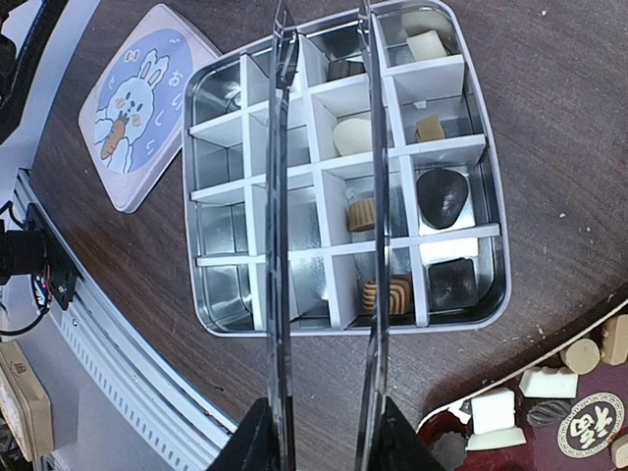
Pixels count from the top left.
Input: What is the distance between the camera and the point at (x=46, y=155)? Reply in plain English.
Output: It's roughly 387 millimeters from the lens.
Input: How far from the point at (x=348, y=409) is the divided tin at pixel (x=188, y=177)? Reply in plain English.
Output: Just about 198 millimeters.
Input: Q: distance between the point at (x=312, y=380) and the point at (x=249, y=444)? Reply in plain English.
Output: Estimated: 175 millimeters.
Input: The point at (x=249, y=444) is less than 200 millimeters from camera, true?
Output: Yes.
Input: From where this photo was taken, how far away is the point at (x=261, y=260)? Reply in plain English.
Output: The point at (x=261, y=260) sits about 187 millimeters away.
Input: How long would a straight line from the point at (x=46, y=155) to the point at (x=313, y=390) be? Reply in plain English.
Output: My estimate is 506 millimeters.
